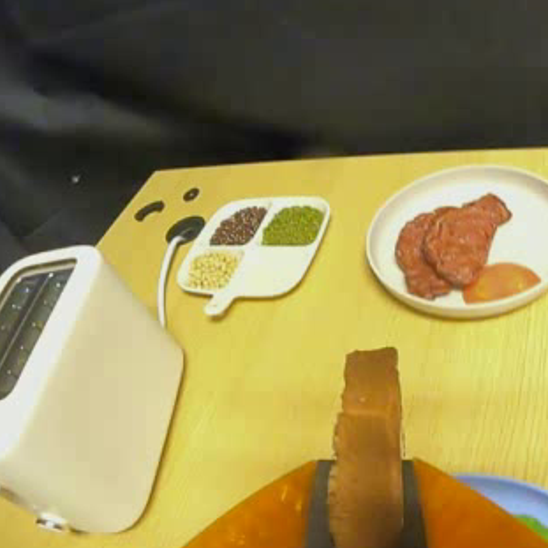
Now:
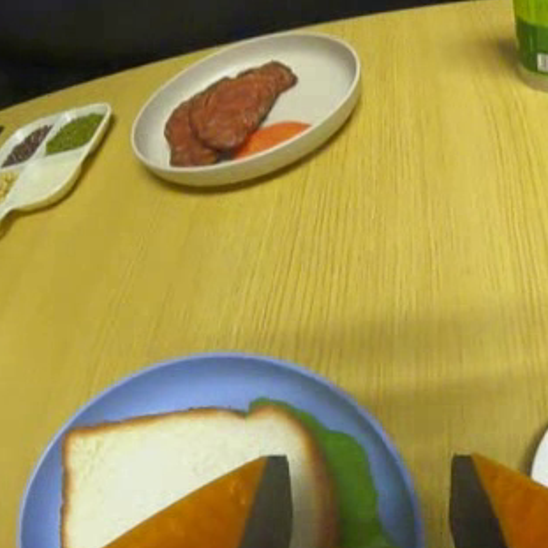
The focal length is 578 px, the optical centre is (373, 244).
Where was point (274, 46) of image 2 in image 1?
[492, 177]
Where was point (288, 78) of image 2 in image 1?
[504, 214]
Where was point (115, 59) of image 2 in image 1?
[312, 138]
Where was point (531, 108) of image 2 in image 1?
out of view
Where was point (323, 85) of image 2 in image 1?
[543, 234]
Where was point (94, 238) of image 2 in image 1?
[328, 340]
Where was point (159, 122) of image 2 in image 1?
[389, 239]
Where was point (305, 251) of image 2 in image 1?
[532, 387]
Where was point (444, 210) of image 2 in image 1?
out of view
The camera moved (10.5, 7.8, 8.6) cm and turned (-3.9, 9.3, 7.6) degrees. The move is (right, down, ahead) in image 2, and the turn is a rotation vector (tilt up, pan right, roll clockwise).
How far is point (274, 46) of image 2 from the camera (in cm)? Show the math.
Match in image 1: (492, 177)
Lens distortion: too large to triangulate
Depth by eye ≈ 51.3 cm
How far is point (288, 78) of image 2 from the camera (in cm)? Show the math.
Match in image 1: (504, 214)
Lens distortion: too large to triangulate
Depth by eye ≈ 48.4 cm
